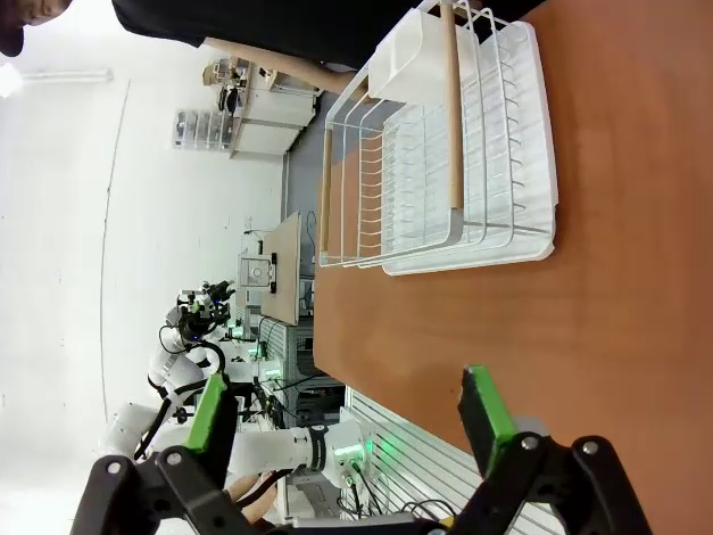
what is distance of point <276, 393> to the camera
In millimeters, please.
It's 2139 mm away.

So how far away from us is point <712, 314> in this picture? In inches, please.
9.5 in.

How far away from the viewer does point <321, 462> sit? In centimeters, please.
Looks like 102.1 cm.

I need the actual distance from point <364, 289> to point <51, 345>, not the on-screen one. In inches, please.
Around 207.9 in, point to point.

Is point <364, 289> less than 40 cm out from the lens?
No.

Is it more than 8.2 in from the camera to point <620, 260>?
Yes.

